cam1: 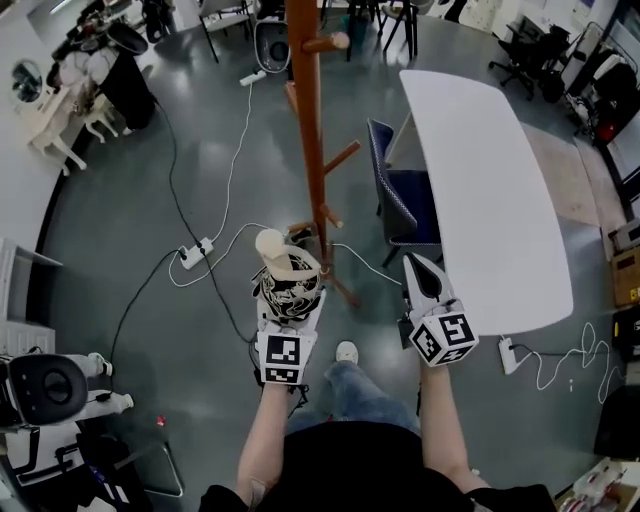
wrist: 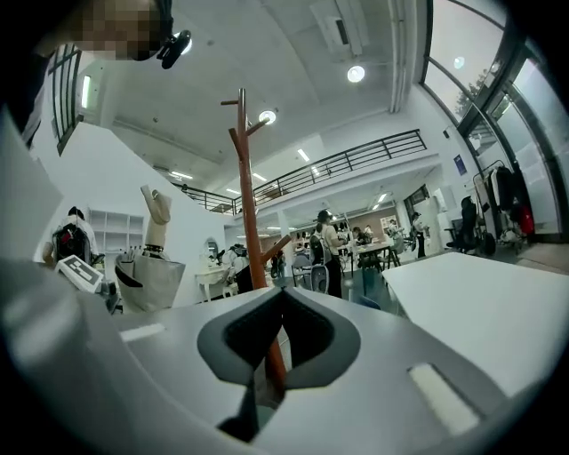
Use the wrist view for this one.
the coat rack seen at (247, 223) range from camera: 0.33 m.
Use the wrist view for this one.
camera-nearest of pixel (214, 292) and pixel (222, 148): Pixel (214, 292).
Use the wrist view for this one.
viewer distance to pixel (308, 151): 4.65 m.
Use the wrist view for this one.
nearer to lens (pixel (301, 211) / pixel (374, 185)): Pixel (374, 185).
